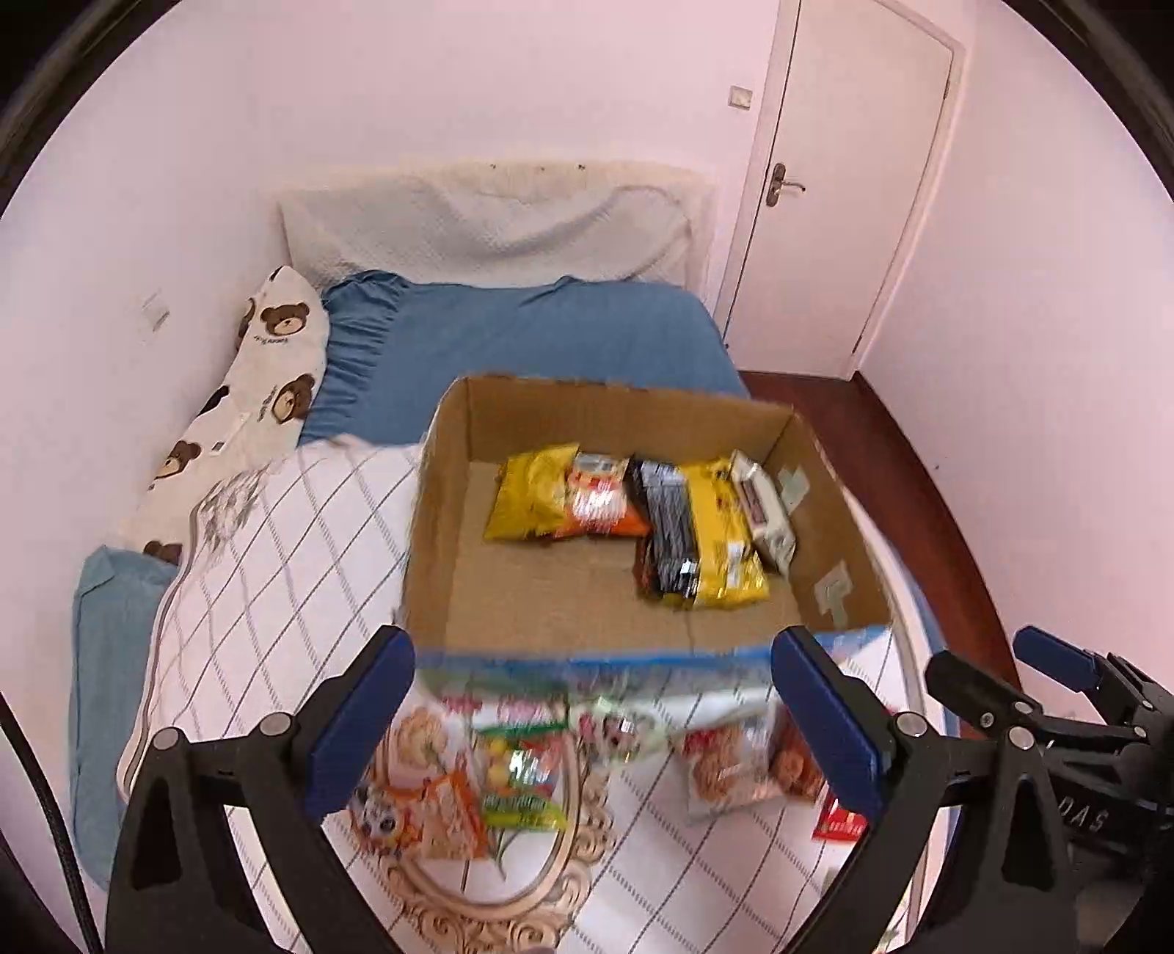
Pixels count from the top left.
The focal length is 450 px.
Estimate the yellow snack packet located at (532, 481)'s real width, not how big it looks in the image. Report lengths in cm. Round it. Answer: 6 centimeters
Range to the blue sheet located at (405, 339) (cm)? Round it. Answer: 115 centimeters
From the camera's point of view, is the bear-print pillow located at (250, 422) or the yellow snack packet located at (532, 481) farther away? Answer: The bear-print pillow
